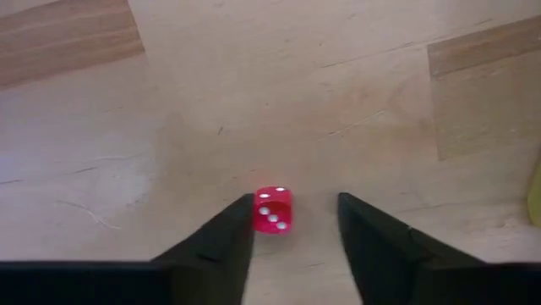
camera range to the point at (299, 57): 4 inches
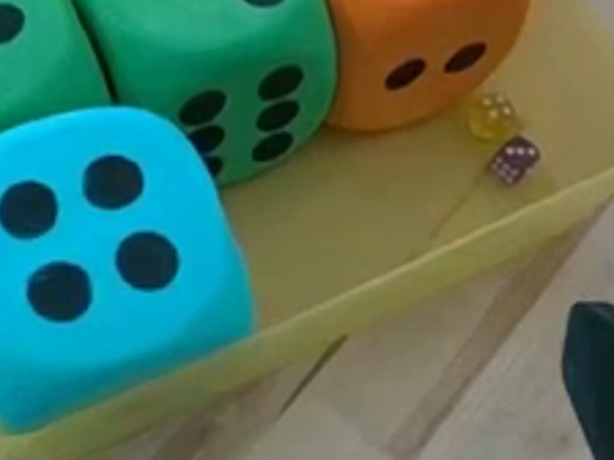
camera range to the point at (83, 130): 10 inches
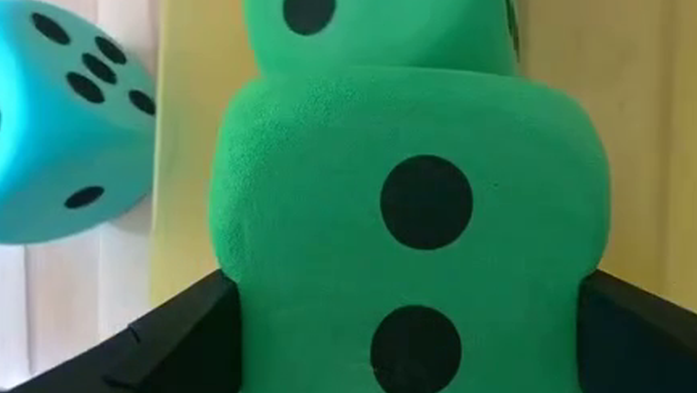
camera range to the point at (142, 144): 9 inches
